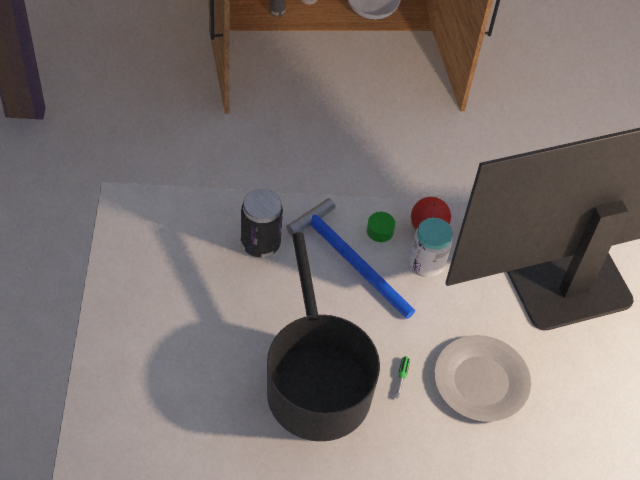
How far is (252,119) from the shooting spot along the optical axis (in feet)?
11.258

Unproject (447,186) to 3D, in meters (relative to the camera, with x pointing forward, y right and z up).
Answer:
(3.333, 0.375, 0.157)

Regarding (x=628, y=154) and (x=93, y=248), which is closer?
(x=628, y=154)

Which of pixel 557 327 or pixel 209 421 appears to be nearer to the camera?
pixel 209 421

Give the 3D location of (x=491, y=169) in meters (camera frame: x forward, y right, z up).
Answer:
(1.822, 0.276, 0.113)

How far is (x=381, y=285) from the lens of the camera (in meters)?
2.205

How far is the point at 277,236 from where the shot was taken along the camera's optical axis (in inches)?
87.20

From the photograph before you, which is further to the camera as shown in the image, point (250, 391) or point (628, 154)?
point (250, 391)

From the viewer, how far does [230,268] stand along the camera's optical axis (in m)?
2.234

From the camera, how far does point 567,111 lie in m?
3.535

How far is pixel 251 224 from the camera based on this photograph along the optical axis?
2163 mm

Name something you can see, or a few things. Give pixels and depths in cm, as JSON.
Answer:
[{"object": "hammer", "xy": [348, 253], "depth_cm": 224.4}, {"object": "plate", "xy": [482, 378], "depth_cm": 212.5}]

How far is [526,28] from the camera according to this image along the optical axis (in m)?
3.736

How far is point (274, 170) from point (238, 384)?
1.322m

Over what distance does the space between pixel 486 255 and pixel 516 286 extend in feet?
0.732

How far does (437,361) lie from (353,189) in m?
1.243

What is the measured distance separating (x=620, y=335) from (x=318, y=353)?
593mm

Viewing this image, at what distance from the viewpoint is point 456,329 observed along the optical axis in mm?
2187
